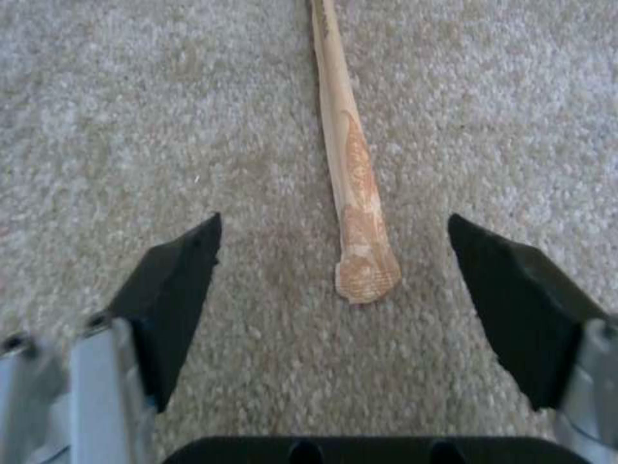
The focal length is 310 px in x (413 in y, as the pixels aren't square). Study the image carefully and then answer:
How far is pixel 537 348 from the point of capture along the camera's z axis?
0.268 feet

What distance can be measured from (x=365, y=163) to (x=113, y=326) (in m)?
0.10

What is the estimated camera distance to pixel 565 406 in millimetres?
75

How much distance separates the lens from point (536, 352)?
8.2cm

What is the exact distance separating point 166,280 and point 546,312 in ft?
0.33

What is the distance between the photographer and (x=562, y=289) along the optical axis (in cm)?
8.0

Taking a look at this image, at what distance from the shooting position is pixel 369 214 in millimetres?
130

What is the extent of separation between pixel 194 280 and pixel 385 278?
0.236 ft

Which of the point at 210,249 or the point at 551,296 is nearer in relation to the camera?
the point at 551,296

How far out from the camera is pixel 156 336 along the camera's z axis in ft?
0.25

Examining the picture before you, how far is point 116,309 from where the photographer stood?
7.5 centimetres

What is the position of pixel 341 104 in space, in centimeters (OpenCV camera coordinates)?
(1.5, -4.6, 14.9)

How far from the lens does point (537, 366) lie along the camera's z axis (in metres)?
0.08

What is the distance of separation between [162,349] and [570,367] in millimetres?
100

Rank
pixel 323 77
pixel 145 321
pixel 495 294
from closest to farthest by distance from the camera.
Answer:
pixel 145 321 < pixel 495 294 < pixel 323 77

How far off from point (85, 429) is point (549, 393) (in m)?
0.10

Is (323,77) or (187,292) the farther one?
(323,77)

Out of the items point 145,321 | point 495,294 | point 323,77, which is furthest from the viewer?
point 323,77

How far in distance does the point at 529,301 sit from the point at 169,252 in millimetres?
104

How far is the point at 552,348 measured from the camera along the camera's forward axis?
0.08m

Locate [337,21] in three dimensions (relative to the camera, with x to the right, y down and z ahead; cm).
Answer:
(1.7, -9.6, 18.9)

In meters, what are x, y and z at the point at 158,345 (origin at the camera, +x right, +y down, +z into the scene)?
(-0.037, 0.021, 0.076)
